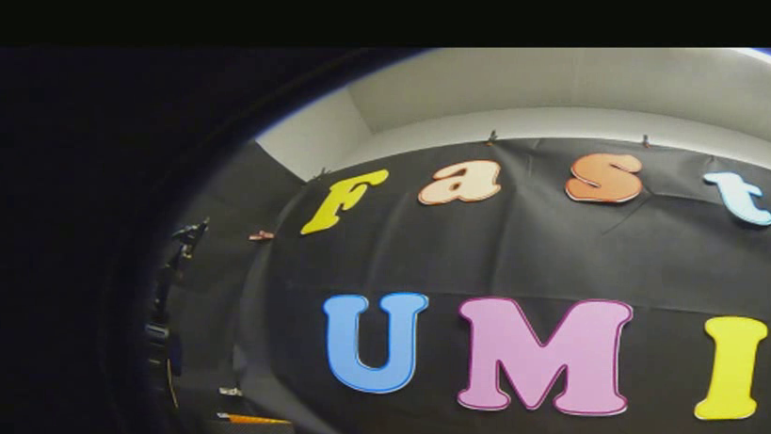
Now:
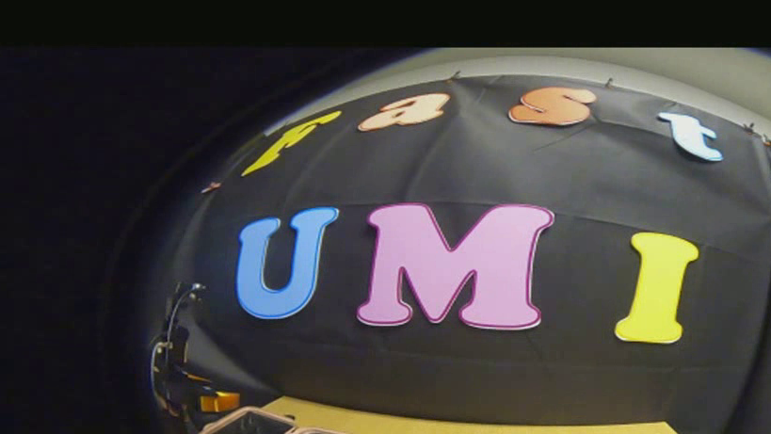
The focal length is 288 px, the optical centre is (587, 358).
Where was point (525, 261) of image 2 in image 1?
[611, 356]
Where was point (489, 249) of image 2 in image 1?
[578, 346]
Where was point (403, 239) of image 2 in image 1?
[497, 334]
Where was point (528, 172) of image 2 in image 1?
[603, 264]
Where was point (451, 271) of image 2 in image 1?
[544, 365]
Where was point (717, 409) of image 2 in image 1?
out of view
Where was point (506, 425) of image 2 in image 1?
out of view
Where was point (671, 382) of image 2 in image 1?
out of view
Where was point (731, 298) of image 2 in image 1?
out of view
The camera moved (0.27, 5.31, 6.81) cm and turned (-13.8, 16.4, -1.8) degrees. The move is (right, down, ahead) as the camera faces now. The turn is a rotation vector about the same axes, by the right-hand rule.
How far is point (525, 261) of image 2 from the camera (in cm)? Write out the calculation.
Same point in image 1: (611, 356)
Lens distortion: too large to triangulate
Estimated depth: about 49.3 cm
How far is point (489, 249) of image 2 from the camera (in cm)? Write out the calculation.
Same point in image 1: (578, 346)
Lens distortion: too large to triangulate
Estimated depth: about 46.7 cm
